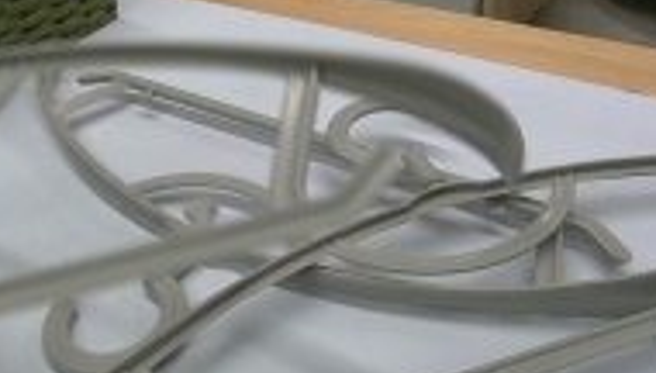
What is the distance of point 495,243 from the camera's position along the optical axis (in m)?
0.353

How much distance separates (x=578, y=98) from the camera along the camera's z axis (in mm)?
446

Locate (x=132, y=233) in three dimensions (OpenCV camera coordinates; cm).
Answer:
(-10.0, 2.4, 37.3)

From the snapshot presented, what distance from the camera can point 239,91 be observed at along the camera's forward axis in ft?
1.577

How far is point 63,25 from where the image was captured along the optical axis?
0.544 meters

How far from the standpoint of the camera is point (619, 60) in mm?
504

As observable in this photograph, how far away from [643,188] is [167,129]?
0.262 meters

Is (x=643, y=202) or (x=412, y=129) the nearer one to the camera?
(x=643, y=202)

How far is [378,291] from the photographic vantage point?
328 millimetres

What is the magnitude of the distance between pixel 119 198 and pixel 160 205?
0.078ft

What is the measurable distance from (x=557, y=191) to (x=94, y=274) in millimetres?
218

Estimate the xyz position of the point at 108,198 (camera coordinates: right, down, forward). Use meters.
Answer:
(-0.119, 0.007, 0.397)

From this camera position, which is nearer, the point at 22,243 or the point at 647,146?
the point at 22,243

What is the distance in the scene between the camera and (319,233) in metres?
0.354

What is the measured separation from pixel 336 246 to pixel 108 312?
0.356 feet

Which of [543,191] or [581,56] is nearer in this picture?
[543,191]

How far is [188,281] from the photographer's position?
34.4cm

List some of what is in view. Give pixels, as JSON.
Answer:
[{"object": "held hanger", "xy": [208, 56]}]
